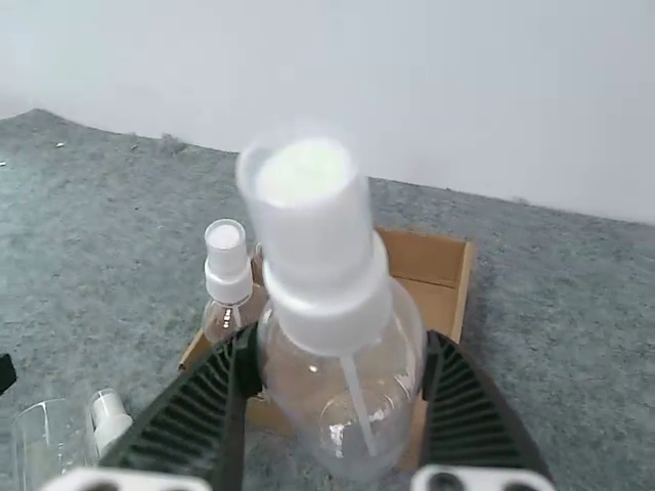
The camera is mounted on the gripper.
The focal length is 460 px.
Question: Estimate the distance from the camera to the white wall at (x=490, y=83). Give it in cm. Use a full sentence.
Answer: The photo places the white wall at (x=490, y=83) at a depth of 47.6 centimeters.

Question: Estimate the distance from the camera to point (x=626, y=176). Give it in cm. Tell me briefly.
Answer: The photo places point (x=626, y=176) at a depth of 48.5 centimeters.

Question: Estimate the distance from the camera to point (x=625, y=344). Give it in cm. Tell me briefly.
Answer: The photo places point (x=625, y=344) at a depth of 37.0 centimeters.

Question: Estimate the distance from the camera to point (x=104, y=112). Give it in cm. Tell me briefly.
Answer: The photo places point (x=104, y=112) at a depth of 69.5 centimeters.

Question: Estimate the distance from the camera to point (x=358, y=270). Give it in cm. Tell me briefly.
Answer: The photo places point (x=358, y=270) at a depth of 8.7 centimeters.

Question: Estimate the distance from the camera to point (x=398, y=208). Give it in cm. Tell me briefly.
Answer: The photo places point (x=398, y=208) at a depth of 53.4 centimeters.

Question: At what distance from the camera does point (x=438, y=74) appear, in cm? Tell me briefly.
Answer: Point (x=438, y=74) lies at roughly 49.1 centimeters from the camera.

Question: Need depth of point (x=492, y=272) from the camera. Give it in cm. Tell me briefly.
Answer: Point (x=492, y=272) appears at a camera distance of 43.7 centimeters.

